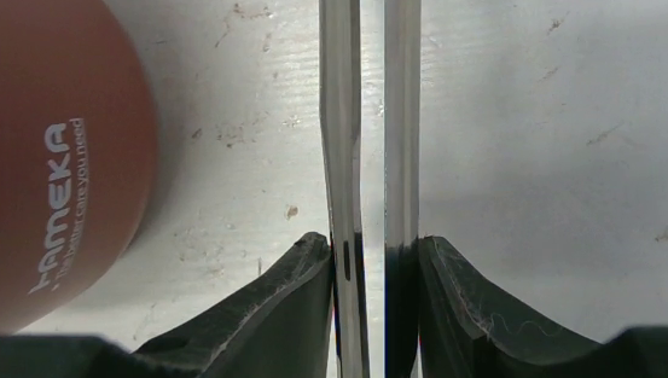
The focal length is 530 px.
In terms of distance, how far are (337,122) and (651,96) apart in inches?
4.00

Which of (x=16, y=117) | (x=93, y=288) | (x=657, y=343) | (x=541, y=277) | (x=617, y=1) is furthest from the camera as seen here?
(x=93, y=288)

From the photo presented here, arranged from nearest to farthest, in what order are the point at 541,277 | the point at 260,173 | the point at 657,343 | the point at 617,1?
the point at 657,343
the point at 617,1
the point at 541,277
the point at 260,173

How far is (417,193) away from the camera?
0.593 ft

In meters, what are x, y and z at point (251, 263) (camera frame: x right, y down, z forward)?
(-0.031, 0.029, 0.205)

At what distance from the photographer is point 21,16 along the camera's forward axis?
0.14m

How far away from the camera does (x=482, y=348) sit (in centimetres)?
6.8

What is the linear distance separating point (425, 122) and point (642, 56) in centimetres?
7.1

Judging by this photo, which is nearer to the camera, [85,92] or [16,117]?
[16,117]

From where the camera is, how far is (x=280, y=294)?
0.10 m

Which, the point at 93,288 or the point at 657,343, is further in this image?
the point at 93,288

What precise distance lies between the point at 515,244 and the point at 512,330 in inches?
4.12

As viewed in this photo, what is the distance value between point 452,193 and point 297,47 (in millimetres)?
74

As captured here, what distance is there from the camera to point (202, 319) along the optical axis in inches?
3.55

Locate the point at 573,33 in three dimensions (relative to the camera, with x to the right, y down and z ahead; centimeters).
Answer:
(7.6, -5.0, 15.9)

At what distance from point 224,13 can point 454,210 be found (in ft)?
0.35

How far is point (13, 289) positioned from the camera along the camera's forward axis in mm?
144

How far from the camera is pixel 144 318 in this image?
0.733 feet

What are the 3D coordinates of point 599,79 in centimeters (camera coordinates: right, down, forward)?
(8.5, -3.5, 15.9)

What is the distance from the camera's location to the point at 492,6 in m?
0.16

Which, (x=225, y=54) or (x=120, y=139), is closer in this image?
(x=120, y=139)

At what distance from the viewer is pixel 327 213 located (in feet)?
0.62

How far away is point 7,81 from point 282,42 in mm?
85
